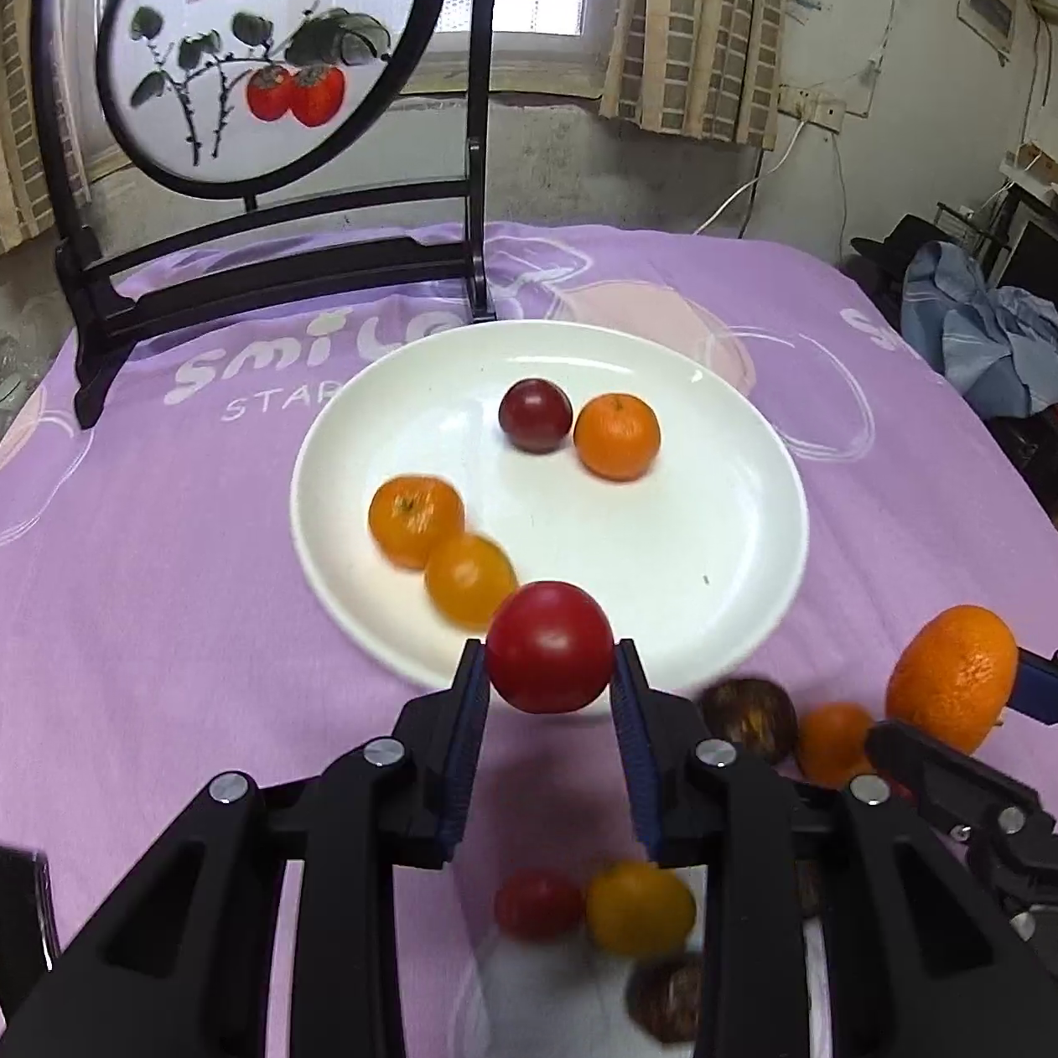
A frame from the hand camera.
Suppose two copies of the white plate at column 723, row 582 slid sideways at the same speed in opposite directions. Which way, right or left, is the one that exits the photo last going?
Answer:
left
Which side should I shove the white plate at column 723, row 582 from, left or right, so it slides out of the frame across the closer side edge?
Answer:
left
